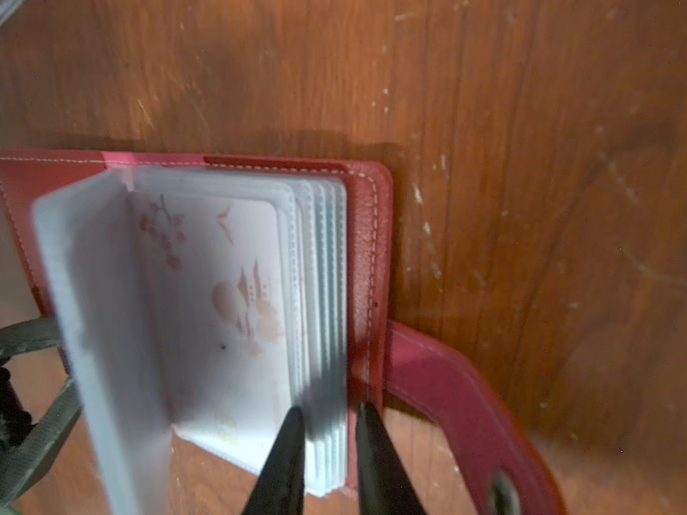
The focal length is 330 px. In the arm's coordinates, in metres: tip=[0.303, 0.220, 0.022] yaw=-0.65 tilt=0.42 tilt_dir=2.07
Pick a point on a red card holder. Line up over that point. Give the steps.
Red card holder: at (364, 254)
Going straight down, the gripper lands at: (329, 423)
Gap right in the image ≈ 0.006 m
Gap up in the image ≈ 0.047 m
Image right, in the arm's axes = (cos(yaw), sin(yaw)) = (cos(-0.65), sin(-0.65)) = (0.796, -0.605)
Image up, in the arm's axes = (-sin(yaw), cos(yaw)) = (0.605, 0.796)
Move = gap right × image right + gap up × image up = 0.006 × (0.796, -0.605) + 0.047 × (0.605, 0.796) = (0.033, 0.034) m
Goal = tip + move = (0.303, 0.220) + (0.033, 0.034) = (0.336, 0.254) m
Length of the move = √(0.033² + 0.034²) = 0.047 m
Lined up to begin with (within 0.02 m)? 0.047 ≥ 0.02, so no
